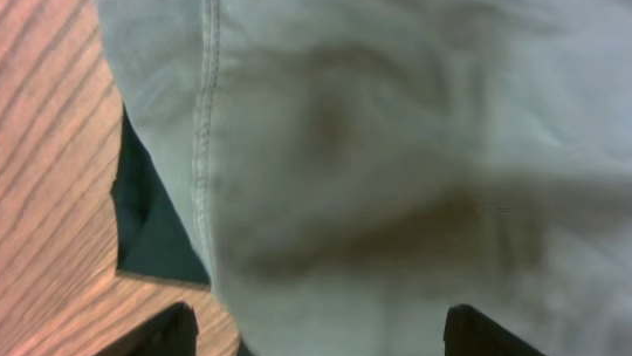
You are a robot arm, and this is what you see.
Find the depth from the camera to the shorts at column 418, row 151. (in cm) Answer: about 18.1 centimeters
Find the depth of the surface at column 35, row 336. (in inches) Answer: about 8.8 inches
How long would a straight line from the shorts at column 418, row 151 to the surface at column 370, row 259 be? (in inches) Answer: about 2.3 inches
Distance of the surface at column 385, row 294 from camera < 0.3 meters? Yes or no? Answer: yes
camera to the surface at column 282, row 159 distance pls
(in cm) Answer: about 18.2 centimeters
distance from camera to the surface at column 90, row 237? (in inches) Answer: about 8.0 inches
